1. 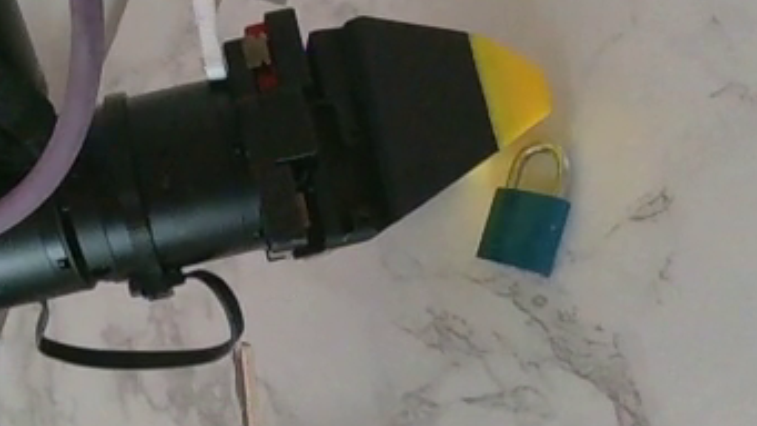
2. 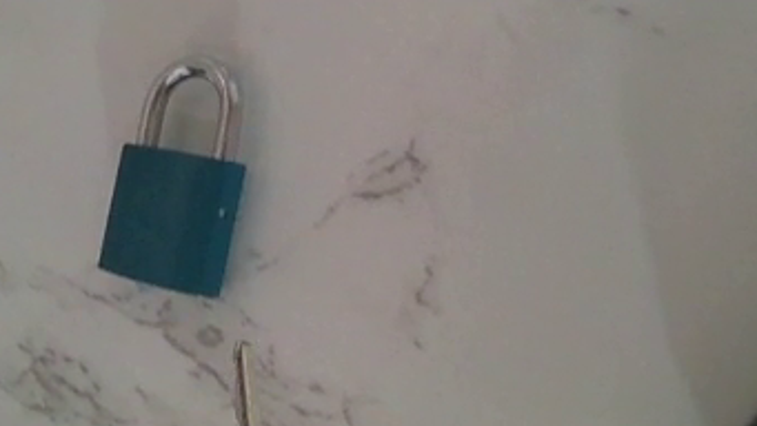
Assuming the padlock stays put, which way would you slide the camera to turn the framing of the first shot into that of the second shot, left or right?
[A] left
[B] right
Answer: B
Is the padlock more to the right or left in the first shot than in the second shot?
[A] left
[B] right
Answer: B
